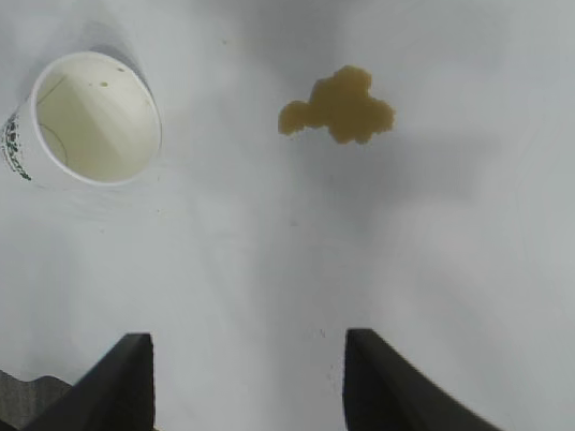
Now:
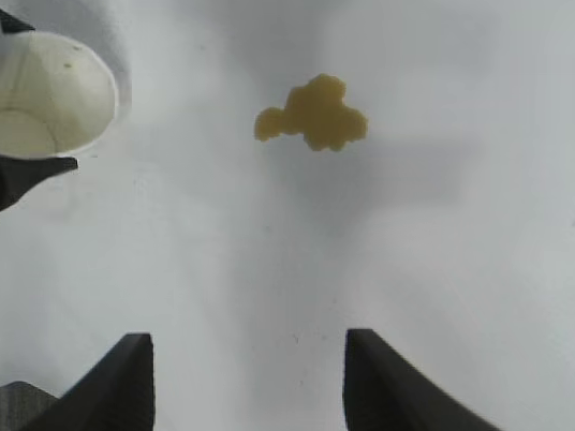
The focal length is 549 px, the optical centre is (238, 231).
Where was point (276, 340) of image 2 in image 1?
[301, 334]
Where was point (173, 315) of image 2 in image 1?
[198, 310]
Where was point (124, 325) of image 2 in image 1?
[150, 320]
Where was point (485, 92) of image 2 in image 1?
[515, 81]
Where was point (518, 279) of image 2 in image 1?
[550, 271]
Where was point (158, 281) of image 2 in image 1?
[182, 276]
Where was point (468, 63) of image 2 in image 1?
[497, 52]
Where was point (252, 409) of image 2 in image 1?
[278, 403]
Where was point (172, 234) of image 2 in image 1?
[196, 229]
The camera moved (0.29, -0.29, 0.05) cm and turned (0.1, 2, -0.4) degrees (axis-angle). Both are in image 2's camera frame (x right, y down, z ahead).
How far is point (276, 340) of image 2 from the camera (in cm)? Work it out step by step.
In image 1: (301, 334)
Lens distortion: small
With the camera's turn undone = (301, 334) rotated by (-0.1, -2, 0.4) degrees = (281, 335)
Shift in x = 281 - 276 = 5 px, too small to triangulate
Estimated depth ~ 32.7 cm
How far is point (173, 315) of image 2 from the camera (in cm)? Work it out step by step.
In image 1: (198, 310)
Lens distortion: small
With the camera's turn undone = (198, 310) rotated by (-0.1, -2, 0.4) degrees = (178, 311)
Shift in x = 178 - 173 = 5 px, too small to triangulate
Estimated depth ~ 36.4 cm
